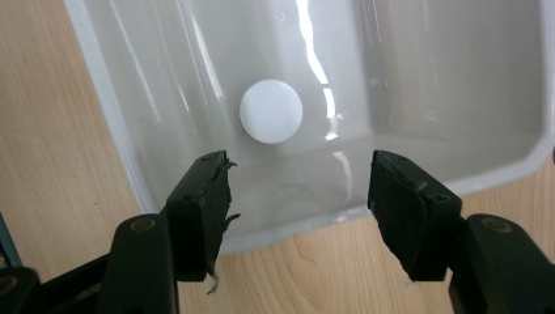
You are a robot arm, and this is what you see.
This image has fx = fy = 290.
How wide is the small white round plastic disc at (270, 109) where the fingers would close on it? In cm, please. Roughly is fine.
~4cm
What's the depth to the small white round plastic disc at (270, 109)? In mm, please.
~182mm
